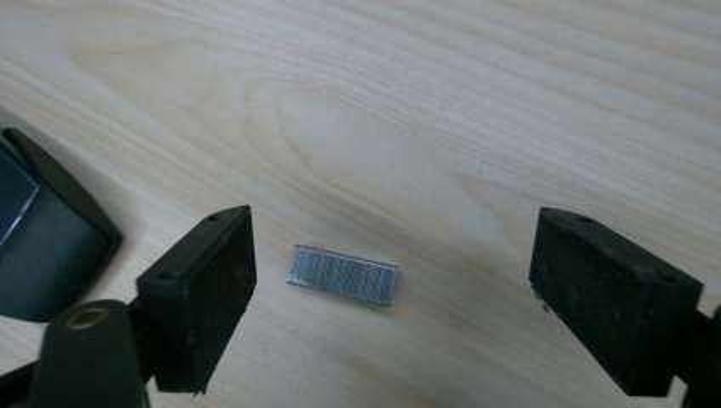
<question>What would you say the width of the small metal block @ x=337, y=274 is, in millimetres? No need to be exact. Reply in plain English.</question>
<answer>Width-wise, the small metal block @ x=337, y=274 comes in at 12 mm.</answer>
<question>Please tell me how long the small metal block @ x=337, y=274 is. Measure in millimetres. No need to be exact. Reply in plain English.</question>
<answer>The longest side of the small metal block @ x=337, y=274 is approximately 34 mm.</answer>
